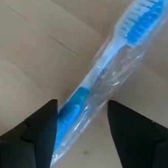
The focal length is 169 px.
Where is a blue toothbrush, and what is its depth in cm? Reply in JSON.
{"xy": [111, 69], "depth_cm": 10.2}
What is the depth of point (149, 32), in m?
0.094
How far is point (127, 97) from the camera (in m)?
0.105
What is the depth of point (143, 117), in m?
0.080
